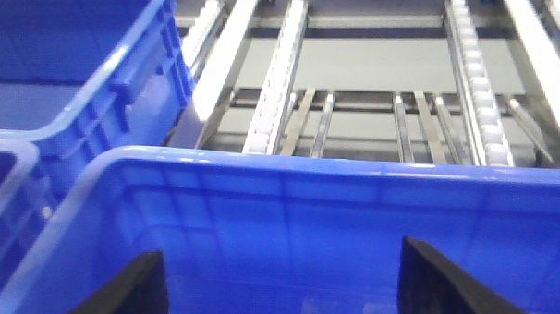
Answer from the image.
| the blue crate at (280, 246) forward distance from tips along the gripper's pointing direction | 0.24m |
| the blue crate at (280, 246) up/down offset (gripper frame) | down: 0.14m |
